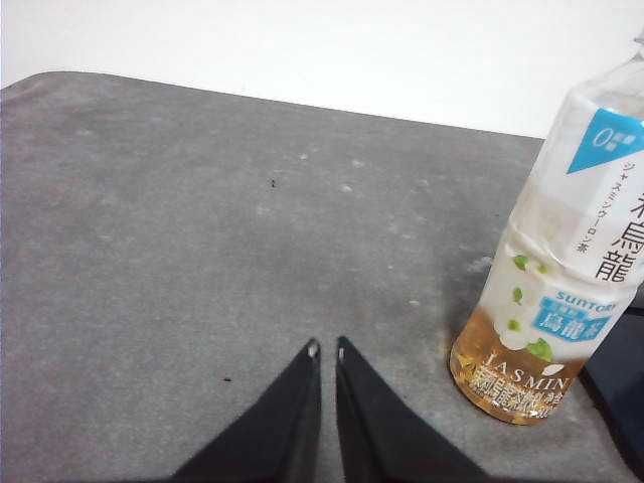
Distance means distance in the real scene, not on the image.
How far from pixel (473, 234) is pixel (4, 170)? -> 43.3 cm
How far from the camera would you say pixel (148, 202) is? -> 39.9 cm
Please report the distance between the lens and pixel (473, 234). -> 43.7 cm
Is pixel (570, 148) farther from the camera than pixel (173, 200), or is it the other way around? -> pixel (173, 200)
